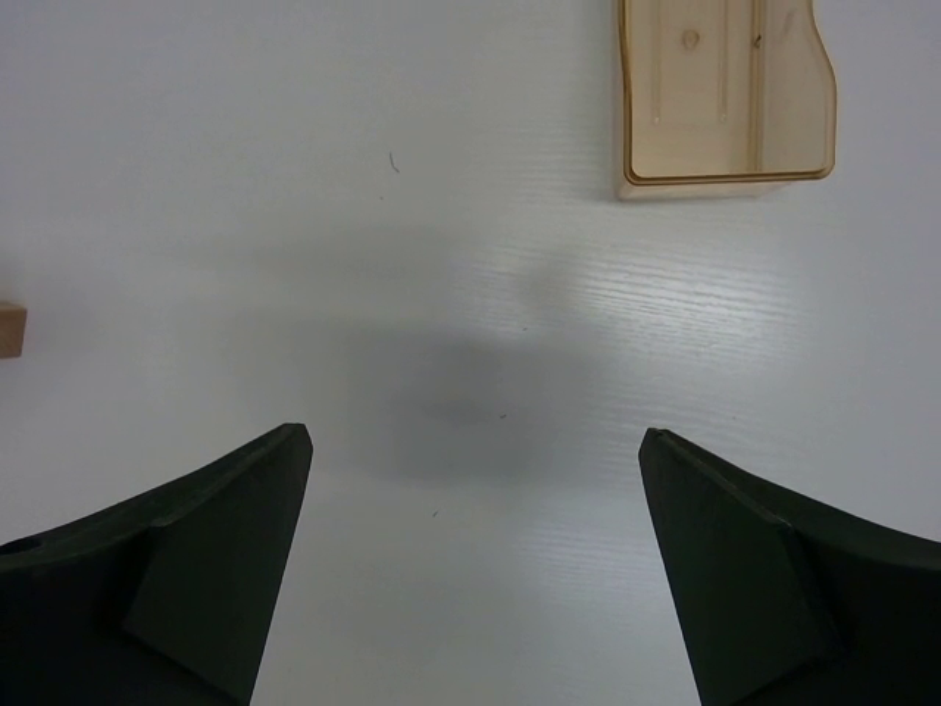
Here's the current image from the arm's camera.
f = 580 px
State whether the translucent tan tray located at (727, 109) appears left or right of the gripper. Right.
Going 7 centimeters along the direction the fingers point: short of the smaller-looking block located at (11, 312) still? Yep.
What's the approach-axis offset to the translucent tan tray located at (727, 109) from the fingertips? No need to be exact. Approximately 19 centimeters.
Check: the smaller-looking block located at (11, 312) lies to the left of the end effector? Yep.
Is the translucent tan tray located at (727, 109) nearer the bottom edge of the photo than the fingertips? Nope.
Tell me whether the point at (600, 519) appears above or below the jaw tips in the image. Below.
